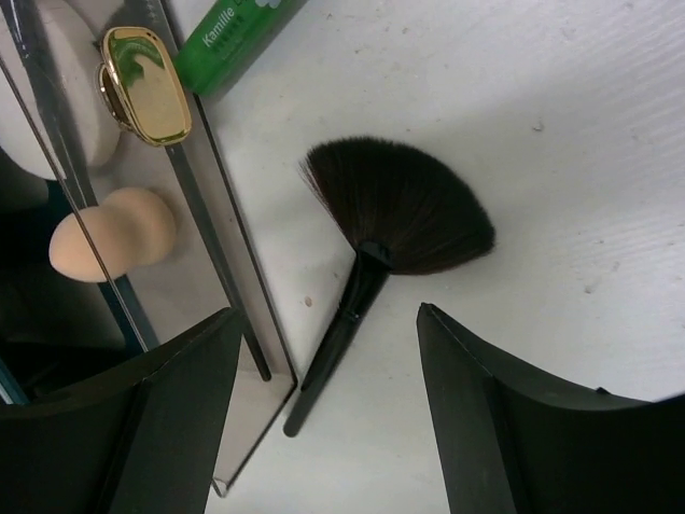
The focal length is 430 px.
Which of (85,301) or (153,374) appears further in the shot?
(85,301)

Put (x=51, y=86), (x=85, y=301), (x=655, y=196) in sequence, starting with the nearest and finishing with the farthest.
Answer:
(x=655, y=196), (x=51, y=86), (x=85, y=301)

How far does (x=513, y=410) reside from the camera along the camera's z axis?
6.6 centimetres

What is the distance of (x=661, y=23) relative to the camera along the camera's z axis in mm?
117

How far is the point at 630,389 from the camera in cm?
16.6

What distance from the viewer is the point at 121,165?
223 mm

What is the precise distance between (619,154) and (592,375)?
89 millimetres

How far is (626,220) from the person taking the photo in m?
0.14

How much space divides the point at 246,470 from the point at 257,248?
194 mm

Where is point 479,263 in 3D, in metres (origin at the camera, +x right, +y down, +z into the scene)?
(0.055, 0.003, 0.169)

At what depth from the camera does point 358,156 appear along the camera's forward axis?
16.6 cm

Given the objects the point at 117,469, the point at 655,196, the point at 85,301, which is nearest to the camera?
the point at 117,469

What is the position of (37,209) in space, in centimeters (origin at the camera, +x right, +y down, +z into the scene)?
(-19.0, -3.0, 26.3)

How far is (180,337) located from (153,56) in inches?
3.86

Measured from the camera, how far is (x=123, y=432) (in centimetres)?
7.0

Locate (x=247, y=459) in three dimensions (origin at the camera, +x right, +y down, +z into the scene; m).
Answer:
(-0.068, 0.145, 0.303)

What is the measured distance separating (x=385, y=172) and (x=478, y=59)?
4.9cm

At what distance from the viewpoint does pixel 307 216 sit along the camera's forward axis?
192 millimetres

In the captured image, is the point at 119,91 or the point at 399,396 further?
the point at 399,396

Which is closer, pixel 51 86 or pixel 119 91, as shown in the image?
pixel 119 91

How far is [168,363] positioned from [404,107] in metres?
0.12

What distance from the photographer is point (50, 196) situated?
253 mm

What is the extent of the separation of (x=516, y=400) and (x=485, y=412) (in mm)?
14
